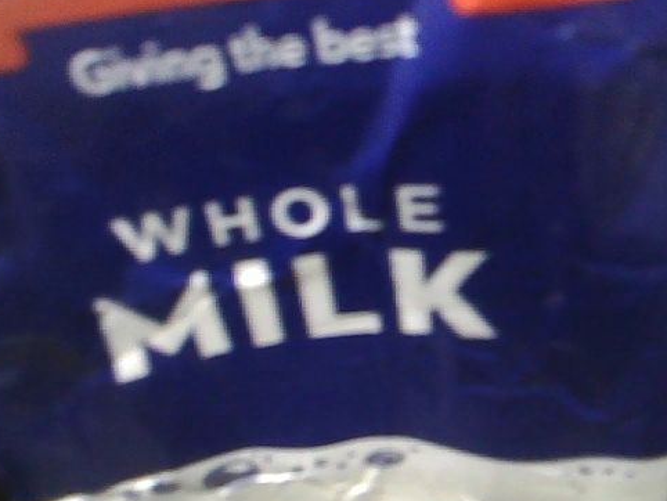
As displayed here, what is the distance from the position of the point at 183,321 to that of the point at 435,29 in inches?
1.34

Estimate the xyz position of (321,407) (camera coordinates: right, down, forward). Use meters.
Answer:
(-0.001, 0.016, 0.069)

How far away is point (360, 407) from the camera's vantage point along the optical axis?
69 millimetres

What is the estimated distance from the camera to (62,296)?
0.061m

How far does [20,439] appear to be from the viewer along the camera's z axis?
0.069 m

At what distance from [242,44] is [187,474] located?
0.145 ft

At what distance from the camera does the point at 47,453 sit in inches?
2.73

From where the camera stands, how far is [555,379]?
68mm

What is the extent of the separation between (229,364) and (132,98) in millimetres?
27

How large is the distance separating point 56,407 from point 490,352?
1.65 inches

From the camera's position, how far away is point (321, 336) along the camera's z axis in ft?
0.213

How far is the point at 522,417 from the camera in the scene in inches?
2.75

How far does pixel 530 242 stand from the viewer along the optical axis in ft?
0.199

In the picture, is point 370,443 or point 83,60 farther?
point 370,443

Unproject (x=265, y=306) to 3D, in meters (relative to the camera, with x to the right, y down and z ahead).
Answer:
(-0.006, 0.005, 0.063)

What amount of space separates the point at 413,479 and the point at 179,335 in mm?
29

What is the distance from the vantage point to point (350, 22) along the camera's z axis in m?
0.051

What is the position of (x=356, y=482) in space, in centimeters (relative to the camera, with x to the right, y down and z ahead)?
(0.2, 2.4, 7.3)

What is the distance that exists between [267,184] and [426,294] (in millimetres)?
18
